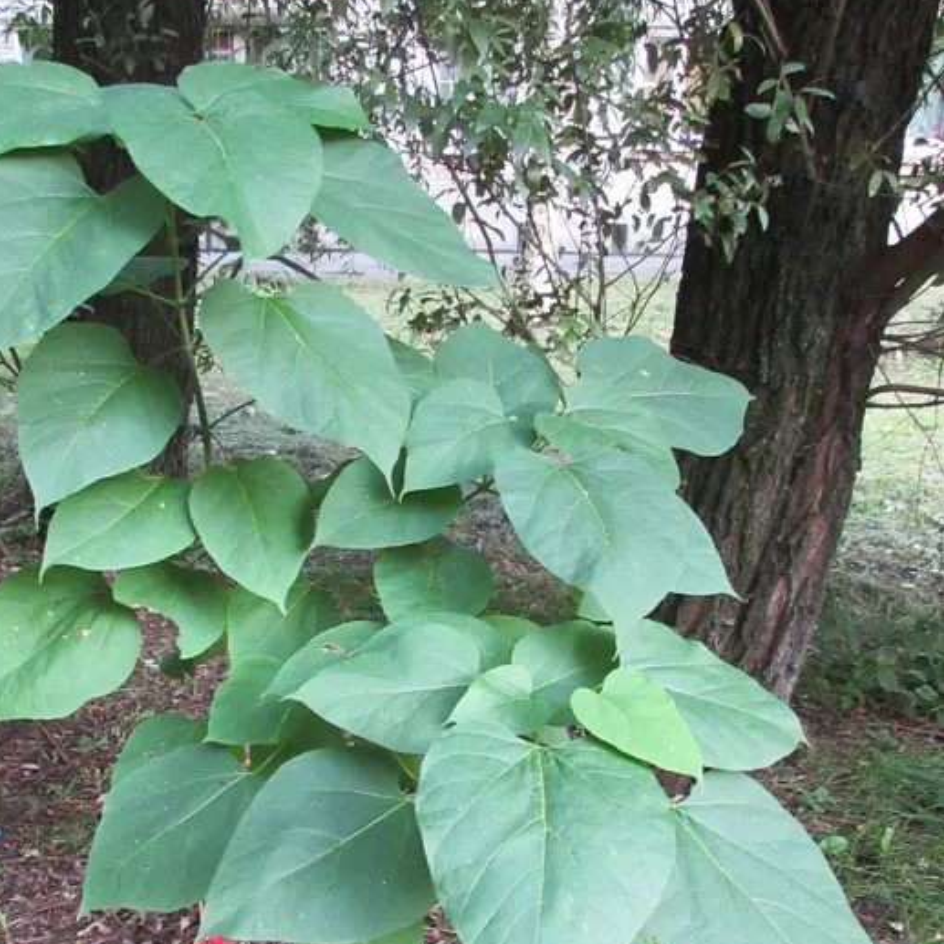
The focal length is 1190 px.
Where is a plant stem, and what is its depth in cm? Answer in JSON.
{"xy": [188, 336], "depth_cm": 158.3}
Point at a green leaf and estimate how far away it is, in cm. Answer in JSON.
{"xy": [775, 932], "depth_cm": 133.5}
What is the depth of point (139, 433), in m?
1.467
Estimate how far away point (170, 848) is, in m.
1.570
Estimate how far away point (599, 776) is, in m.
1.292
